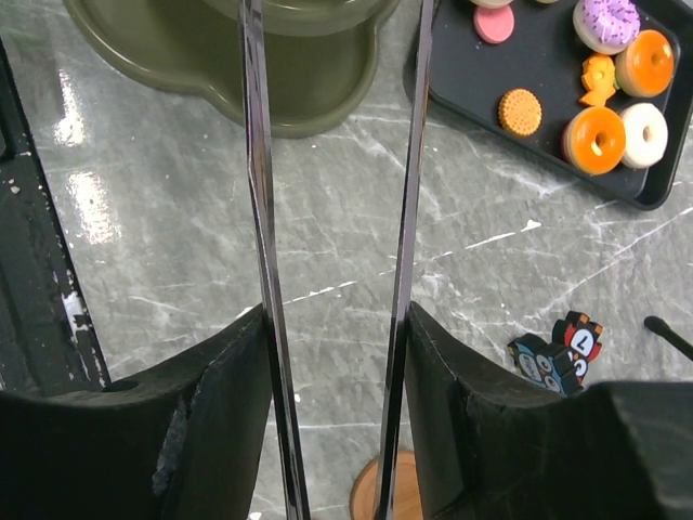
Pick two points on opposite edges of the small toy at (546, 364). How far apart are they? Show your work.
Physical size ≈ 6.9 cm
Edges: (509, 351), (575, 374)
Apparent size = √((575 − 509)² + (374 − 351)²) = 70 px
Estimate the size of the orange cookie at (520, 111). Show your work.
Physical size ≈ 4.8 cm
Edges: (520, 89), (520, 137)
Apparent size = 137 − 89 = 48 px
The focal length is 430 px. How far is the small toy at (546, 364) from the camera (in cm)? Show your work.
Depth = focal length × physical size / apparent size = 430 × 6.9 / 70 = 42.4 cm
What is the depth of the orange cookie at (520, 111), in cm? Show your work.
Depth = focal length × physical size / apparent size = 430 × 4.8 / 48 = 43.0 cm
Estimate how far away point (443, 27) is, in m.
0.409
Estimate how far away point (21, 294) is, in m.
0.305
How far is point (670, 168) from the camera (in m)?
0.485
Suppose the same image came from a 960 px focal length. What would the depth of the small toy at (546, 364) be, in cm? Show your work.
Depth = focal length × physical size / apparent size = 960 × 6.9 / 70 = 94.6 cm
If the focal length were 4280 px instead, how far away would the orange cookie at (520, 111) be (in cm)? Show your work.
Depth = focal length × physical size / apparent size = 4280 × 4.8 / 48 = 428.0 cm
